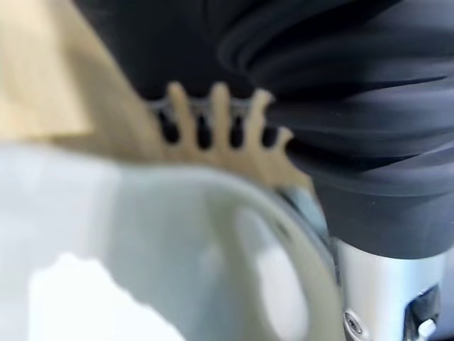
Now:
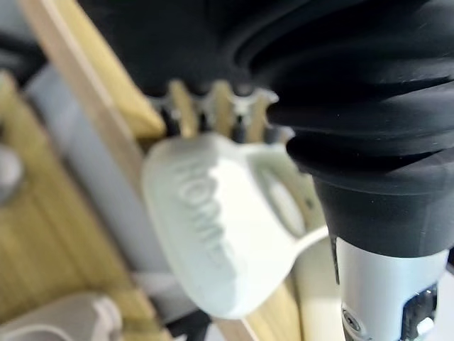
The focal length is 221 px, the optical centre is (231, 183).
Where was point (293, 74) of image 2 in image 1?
on the gripper
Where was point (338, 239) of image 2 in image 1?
on the gripper
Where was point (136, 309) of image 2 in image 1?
out of view
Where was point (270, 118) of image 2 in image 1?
on the gripper
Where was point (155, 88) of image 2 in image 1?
on the gripper
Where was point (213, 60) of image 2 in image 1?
on the gripper
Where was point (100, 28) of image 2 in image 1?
on the gripper
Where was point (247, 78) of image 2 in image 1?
on the gripper
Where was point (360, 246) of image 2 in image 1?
on the gripper
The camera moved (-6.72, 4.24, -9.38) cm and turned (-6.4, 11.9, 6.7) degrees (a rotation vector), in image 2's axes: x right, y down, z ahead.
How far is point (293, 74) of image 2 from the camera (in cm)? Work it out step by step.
Match in image 1: it moves with the camera, so can't triangulate
Depth ~ 6.7 cm
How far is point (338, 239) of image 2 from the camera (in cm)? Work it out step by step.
Match in image 1: it moves with the camera, so can't triangulate
Depth ~ 10.6 cm
